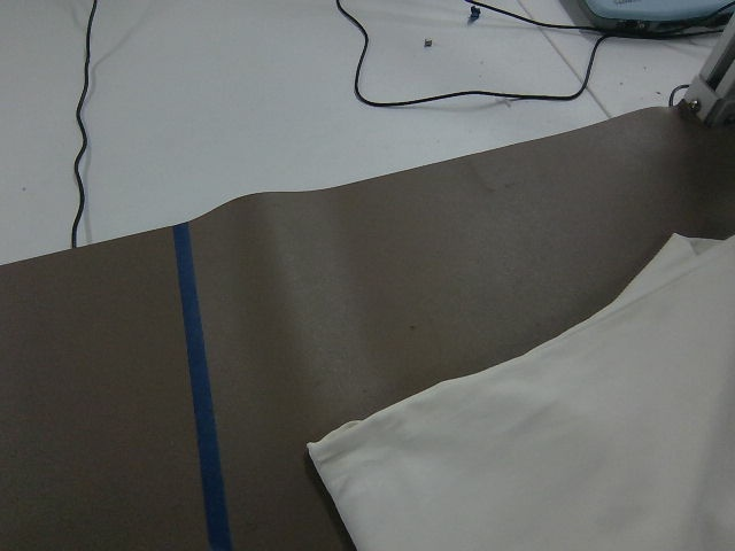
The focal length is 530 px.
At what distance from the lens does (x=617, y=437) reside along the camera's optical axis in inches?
10.45

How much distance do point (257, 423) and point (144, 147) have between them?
36.6 cm

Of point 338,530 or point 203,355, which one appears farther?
point 203,355

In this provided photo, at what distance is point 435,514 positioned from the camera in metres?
0.249

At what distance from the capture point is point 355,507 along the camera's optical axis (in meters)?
0.251

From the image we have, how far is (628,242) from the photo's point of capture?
0.329m

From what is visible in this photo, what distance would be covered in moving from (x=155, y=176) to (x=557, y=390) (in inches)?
16.08

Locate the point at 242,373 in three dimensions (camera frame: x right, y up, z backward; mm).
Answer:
(-68, -51, -289)

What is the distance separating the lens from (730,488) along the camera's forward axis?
251 millimetres

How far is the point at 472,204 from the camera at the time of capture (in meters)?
0.348

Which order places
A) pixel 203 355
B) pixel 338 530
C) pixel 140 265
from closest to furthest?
pixel 338 530
pixel 203 355
pixel 140 265

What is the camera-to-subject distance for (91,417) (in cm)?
27.8

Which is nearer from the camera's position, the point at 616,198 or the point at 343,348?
the point at 343,348

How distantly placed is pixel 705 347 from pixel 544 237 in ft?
0.349

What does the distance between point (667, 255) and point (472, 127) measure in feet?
0.861

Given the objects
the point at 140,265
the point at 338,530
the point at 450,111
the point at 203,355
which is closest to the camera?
the point at 338,530

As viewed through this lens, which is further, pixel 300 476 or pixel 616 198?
pixel 616 198

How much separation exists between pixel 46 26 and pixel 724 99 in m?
0.716

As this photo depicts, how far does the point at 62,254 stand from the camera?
0.335m

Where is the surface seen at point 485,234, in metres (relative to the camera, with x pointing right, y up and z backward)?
(0.073, 0.028, -0.335)

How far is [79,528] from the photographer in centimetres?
25.0

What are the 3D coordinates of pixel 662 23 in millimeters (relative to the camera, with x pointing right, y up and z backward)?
(326, 283, -590)

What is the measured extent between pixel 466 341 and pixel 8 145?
1.671 feet
